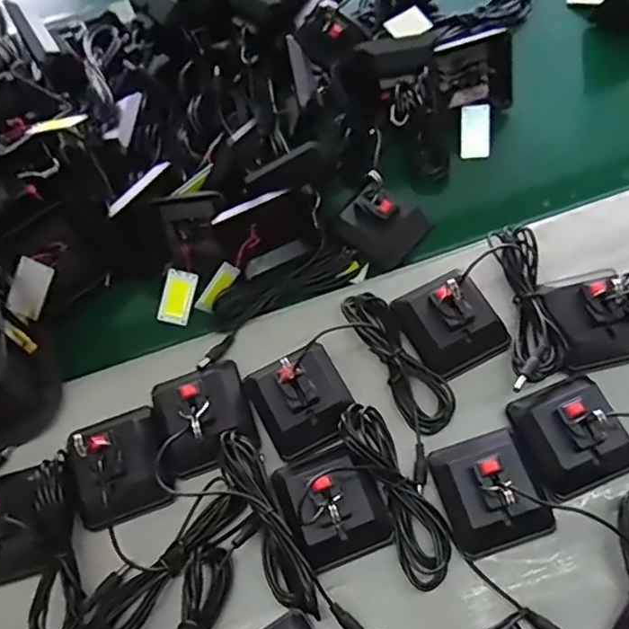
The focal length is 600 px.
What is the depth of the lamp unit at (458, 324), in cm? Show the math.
Opposite edges: (430, 281), (475, 367)
Physical span ≈ 7.3 cm
Span in the image = √((475 − 430)² + (367 − 281)²) = 97 px
Depth = focal length × physical span ÷ span in the image = 600 × 7.3 ÷ 97 = 45.2 cm
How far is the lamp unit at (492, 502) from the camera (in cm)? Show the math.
Opposite edges: (472, 438), (511, 547)
Physical span ≈ 7.8 cm
Span in the image = √((511 − 472)² + (547 − 438)²) = 116 px
Depth = focal length × physical span ÷ span in the image = 600 × 7.8 ÷ 116 = 40.3 cm
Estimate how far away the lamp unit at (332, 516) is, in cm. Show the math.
Opposite edges: (316, 455), (359, 558)
Physical span ≈ 7.5 cm
Span in the image = √((359 − 316)² + (558 − 455)²) = 112 px
Depth = focal length × physical span ÷ span in the image = 600 × 7.5 ÷ 112 = 40.2 cm
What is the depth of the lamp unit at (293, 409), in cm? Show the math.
Opposite edges: (282, 358), (327, 446)
Physical span ≈ 7.2 cm
Span in the image = √((327 − 282)² + (446 − 358)²) = 99 px
Depth = focal length × physical span ÷ span in the image = 600 × 7.2 ÷ 99 = 43.6 cm
